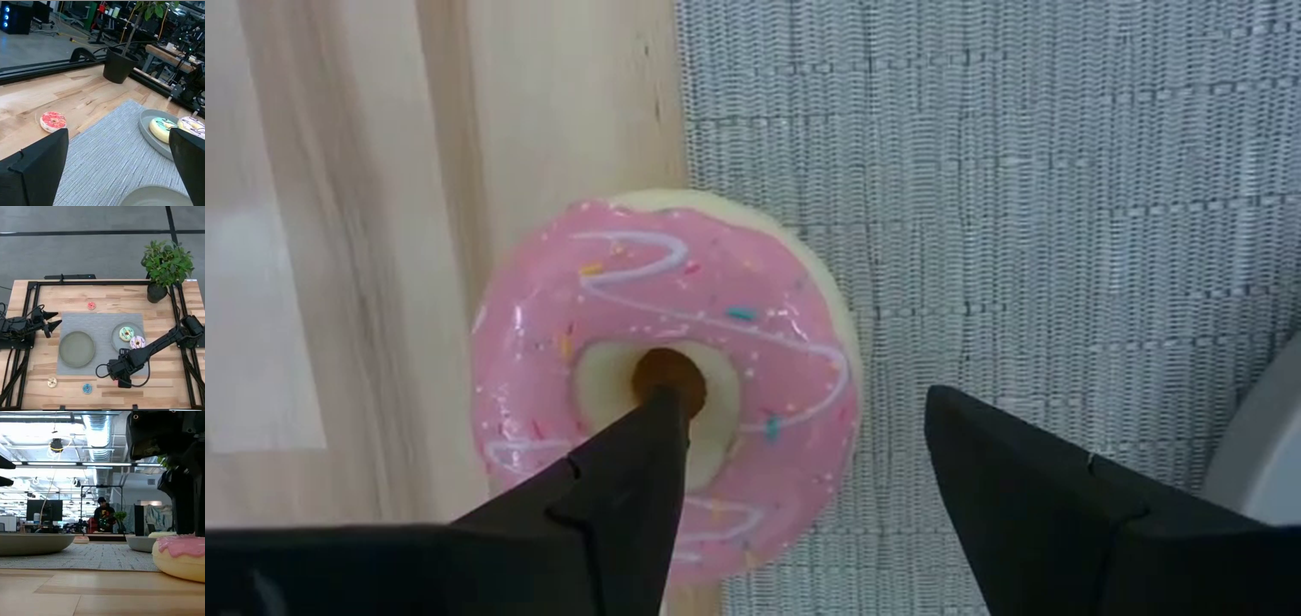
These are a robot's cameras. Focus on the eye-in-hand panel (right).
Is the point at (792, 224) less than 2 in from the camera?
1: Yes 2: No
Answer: 2
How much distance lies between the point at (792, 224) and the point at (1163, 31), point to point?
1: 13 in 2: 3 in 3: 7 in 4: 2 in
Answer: 2
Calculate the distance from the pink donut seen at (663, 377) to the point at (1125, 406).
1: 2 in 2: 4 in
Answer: 2
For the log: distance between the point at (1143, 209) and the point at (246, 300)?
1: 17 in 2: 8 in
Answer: 2
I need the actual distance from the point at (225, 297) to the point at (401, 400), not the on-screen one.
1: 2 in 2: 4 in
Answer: 1
